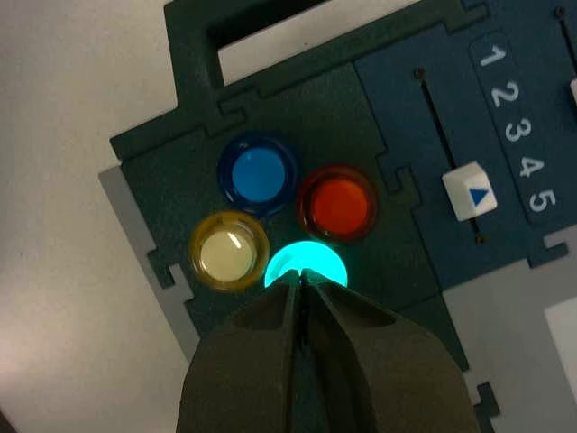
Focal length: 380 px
(1) Compared with point <210, 314>, is point <58, 293> farther from the camera?
Solution: Yep
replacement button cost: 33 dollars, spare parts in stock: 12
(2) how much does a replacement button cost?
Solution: a replacement button costs 33 dollars.
(3) So is point <102, 107> further from the camera than 20 inches, would you say?
Solution: Nope
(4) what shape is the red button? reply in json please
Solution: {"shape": "round"}
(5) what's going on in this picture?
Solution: a gripper is reaching over a dark panel with colorful buttons, one of them glowing, next to a slider with a numbered scale.
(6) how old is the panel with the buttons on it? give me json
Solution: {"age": null, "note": "can't tell from the photo"}
